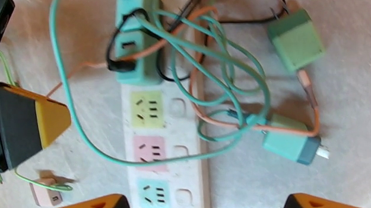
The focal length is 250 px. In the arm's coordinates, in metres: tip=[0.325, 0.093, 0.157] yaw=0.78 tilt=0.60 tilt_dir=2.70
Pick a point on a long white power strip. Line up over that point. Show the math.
Long white power strip: at (183, 178)
Where the gripper would land: (243, 139)
Gap right in the picture ≈ -0.051 m
Gap up in the picture ≈ -0.033 m
Picture right, in the arm's axes = (cos(yaw), sin(yaw)) = (cos(0.78), sin(0.78)) = (0.711, 0.703)
Picture up, in the arm's axes = (-sin(yaw), cos(yaw)) = (-0.703, 0.711)
Move = gap right · picture right + gap up · picture up = -0.051 · (0.711, 0.703) + (-0.033) · (-0.703, 0.711) = (-0.013, -0.059) m
New position = tip + move = (0.325, 0.093) + (-0.013, -0.059) = (0.312, 0.034) m
Distance to move = √((-0.013)² + (-0.059)²) = 0.060 m
Lined up to begin with (within 0.02 m)? 0.060 ≥ 0.02, so no
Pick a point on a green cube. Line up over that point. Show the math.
Green cube: at (296, 38)
Where the gripper would land: (243, 139)
Gap right in the picture ≈ 0.049 m
Gap up in the picture ≈ 0.089 m
Picture right, in the arm's axes = (cos(yaw), sin(yaw)) = (cos(0.78), sin(0.78)) = (0.711, 0.703)
Picture up, in the arm's axes = (-sin(yaw), cos(yaw)) = (-0.703, 0.711)
Move = gap right · picture right + gap up · picture up = 0.049 · (0.711, 0.703) + 0.089 · (-0.703, 0.711) = (-0.028, 0.098) m
New position = tip + move = (0.325, 0.093) + (-0.028, 0.098) = (0.297, 0.191) m
Distance to move = √((-0.028)² + 0.098²) = 0.102 m
Lined up to begin with (within 0.02 m)? 0.102 ≥ 0.02, so no
